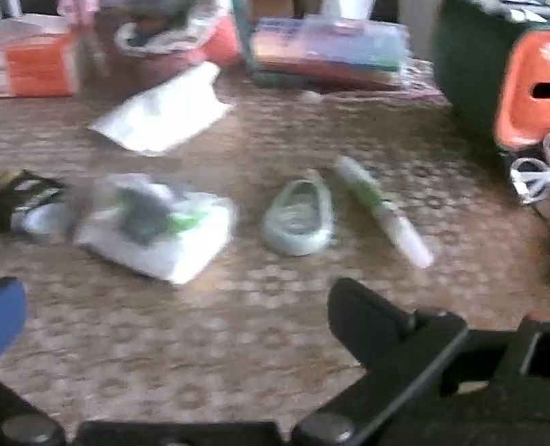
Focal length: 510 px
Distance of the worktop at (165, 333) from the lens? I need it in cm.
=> The z-distance from the camera to the worktop at (165, 333) is 32.9 centimeters.
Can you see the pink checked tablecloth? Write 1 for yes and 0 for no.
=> 0
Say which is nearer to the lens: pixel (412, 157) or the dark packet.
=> Of the dark packet and pixel (412, 157), the one nearer the lens is the dark packet.
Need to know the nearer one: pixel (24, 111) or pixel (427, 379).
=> Checking pixel (24, 111) against pixel (427, 379), the one with less depth is pixel (427, 379).
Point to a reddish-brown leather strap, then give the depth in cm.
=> This photo doesn't show any reddish-brown leather strap.
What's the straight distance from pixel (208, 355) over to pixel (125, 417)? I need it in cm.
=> Between pixel (208, 355) and pixel (125, 417), the distance is 6.7 centimeters.
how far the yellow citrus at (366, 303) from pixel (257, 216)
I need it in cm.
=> I don't see any yellow citrus in this image.
